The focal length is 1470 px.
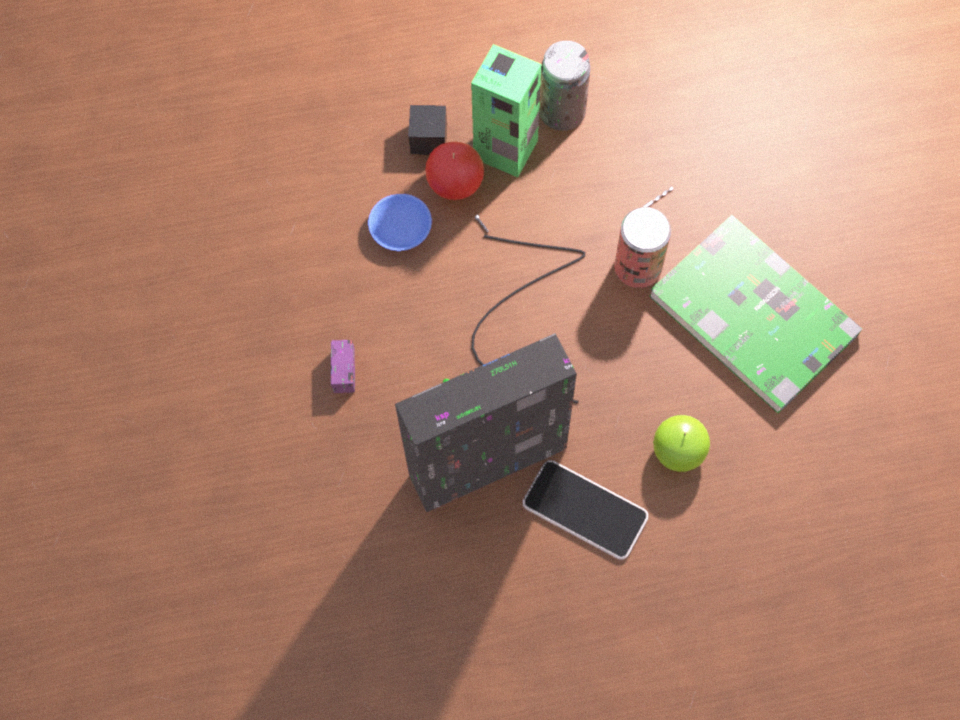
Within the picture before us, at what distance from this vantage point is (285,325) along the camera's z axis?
6.570 ft

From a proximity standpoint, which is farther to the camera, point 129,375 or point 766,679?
point 129,375

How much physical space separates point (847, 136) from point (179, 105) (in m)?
0.964

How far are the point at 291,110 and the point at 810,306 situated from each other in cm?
78.9

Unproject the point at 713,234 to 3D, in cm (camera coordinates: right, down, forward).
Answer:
(32.1, -17.3, 201.8)

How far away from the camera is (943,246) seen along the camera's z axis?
2.033m

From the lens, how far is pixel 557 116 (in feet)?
6.779

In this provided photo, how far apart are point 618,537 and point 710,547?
0.119m

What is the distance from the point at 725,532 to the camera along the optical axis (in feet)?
6.200

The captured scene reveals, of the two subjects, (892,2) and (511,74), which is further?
(892,2)

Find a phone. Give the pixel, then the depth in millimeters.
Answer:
[585, 509], 1895 millimeters

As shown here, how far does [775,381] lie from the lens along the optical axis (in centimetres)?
193.9

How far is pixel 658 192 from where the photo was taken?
2.069 meters

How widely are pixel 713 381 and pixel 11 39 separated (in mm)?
1146

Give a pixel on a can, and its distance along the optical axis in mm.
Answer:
[642,247], 1904 mm

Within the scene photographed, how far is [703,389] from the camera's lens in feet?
6.434

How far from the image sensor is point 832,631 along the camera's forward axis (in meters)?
1.842

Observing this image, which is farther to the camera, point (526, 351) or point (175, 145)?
point (175, 145)

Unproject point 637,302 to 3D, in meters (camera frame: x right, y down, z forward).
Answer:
(0.216, -0.079, 2.008)
